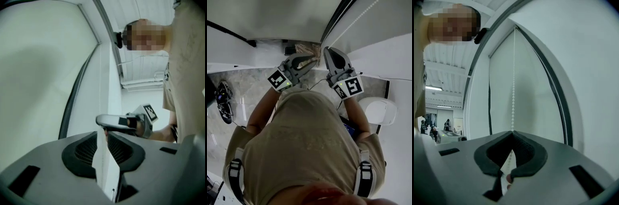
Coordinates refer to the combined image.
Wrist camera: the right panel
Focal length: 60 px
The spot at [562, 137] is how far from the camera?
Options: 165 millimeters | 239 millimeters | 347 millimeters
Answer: 239 millimeters
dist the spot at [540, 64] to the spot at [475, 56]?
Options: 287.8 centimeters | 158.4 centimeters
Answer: 158.4 centimeters
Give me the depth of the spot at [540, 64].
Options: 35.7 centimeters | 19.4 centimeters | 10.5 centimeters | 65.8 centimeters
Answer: 35.7 centimeters
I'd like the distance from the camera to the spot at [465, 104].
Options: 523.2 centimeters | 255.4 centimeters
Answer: 255.4 centimeters
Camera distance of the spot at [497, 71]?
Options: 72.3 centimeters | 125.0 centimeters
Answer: 72.3 centimeters
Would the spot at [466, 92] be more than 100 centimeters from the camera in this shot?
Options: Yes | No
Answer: Yes
